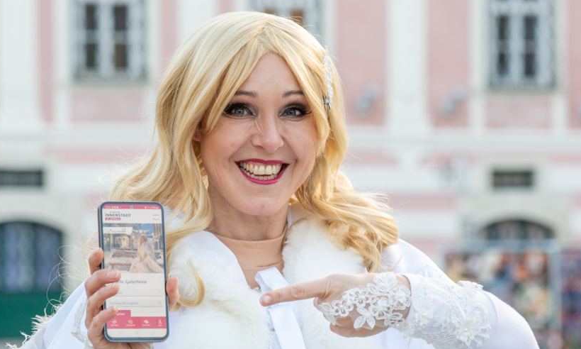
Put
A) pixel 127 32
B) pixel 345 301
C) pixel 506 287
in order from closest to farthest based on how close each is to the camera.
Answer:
1. pixel 345 301
2. pixel 506 287
3. pixel 127 32

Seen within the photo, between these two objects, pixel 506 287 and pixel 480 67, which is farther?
pixel 480 67

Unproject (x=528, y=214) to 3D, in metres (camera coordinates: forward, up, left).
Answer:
(20.30, -0.60, -3.54)

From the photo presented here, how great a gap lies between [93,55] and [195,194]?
17.1m

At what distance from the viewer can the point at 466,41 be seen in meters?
20.4

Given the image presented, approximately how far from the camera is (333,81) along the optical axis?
2741 millimetres

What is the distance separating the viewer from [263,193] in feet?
8.81

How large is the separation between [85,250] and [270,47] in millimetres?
546

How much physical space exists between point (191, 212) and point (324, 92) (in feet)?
1.18

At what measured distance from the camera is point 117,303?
7.74 feet

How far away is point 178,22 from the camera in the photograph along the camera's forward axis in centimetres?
1957

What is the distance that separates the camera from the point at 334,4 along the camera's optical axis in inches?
791

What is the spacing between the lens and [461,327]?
98.5 inches

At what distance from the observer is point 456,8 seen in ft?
66.6

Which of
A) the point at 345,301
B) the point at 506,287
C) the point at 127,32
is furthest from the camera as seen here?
the point at 127,32

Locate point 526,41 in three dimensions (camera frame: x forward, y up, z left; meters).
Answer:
(20.57, 2.00, -3.56)

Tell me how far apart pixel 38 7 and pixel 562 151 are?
7.97 m

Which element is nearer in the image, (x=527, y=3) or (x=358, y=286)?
(x=358, y=286)

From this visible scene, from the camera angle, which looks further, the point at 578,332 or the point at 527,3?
the point at 527,3

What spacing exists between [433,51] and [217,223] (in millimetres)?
17739

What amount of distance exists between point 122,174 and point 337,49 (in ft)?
57.0

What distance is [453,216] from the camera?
20153 millimetres

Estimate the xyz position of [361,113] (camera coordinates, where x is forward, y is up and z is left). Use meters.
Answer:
(20.16, 0.91, -1.05)
